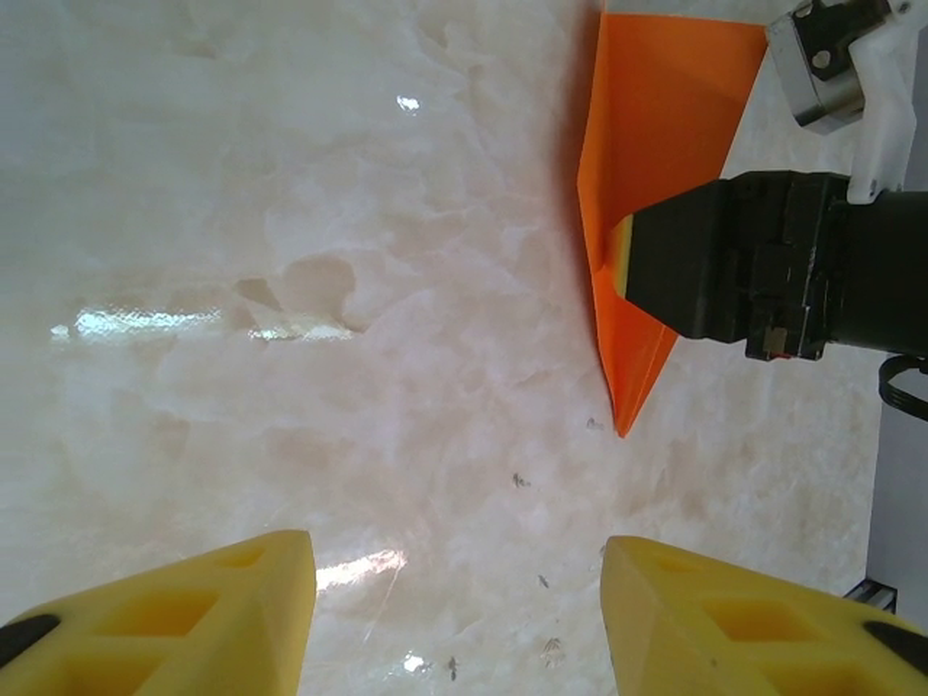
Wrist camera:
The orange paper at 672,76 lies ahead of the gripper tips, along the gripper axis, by 20.1 cm.
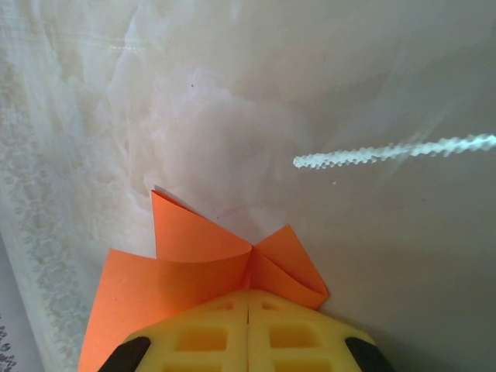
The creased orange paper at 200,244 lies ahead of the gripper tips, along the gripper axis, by 1.6 cm.
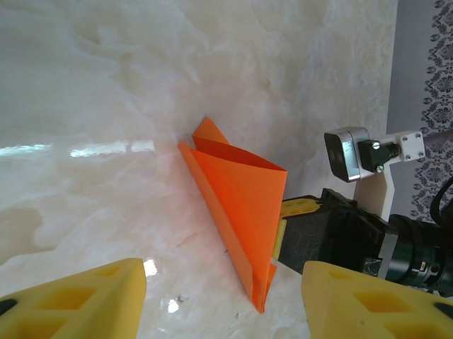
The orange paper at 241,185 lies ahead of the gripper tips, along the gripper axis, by 8.8 cm.
